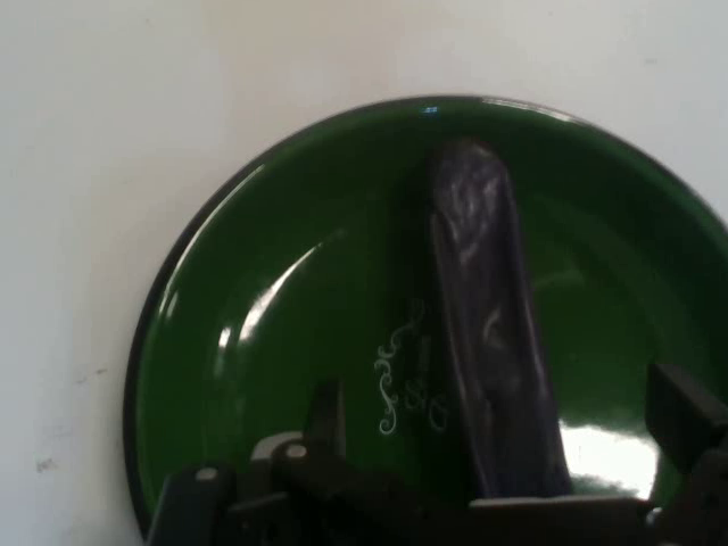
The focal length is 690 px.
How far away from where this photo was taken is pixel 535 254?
0.898 feet

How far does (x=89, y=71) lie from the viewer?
29.9 centimetres

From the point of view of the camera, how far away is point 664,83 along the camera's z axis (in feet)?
1.01

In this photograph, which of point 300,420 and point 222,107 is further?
point 222,107

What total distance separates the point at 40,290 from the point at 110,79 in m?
0.10

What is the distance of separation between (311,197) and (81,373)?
0.11 metres

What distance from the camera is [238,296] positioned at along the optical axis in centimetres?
25.4

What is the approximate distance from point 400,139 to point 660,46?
140mm

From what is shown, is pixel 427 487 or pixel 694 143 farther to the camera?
pixel 694 143

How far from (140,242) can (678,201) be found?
206 mm

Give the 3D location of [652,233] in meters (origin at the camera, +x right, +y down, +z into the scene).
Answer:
(0.111, -0.015, 0.267)

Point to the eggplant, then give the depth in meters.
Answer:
(489, 342), 0.222 meters

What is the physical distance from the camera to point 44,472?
0.792 ft

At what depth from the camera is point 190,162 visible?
0.938ft

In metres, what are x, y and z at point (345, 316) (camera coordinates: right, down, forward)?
(-0.007, 0.017, 0.261)

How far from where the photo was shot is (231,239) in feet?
0.82

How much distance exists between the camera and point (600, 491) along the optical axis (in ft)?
0.80

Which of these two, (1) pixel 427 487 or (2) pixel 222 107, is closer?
(1) pixel 427 487
